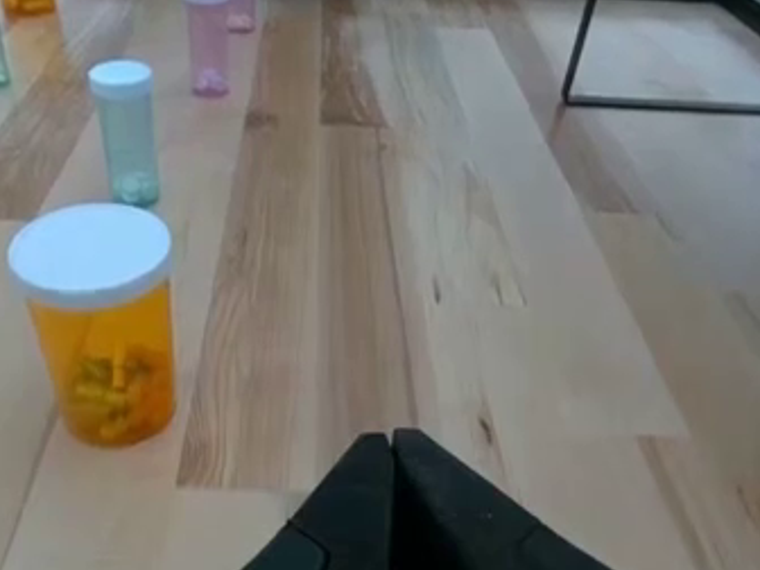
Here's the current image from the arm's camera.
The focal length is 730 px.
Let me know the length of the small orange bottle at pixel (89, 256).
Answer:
75 millimetres
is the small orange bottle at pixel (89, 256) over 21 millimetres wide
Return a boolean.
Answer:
True
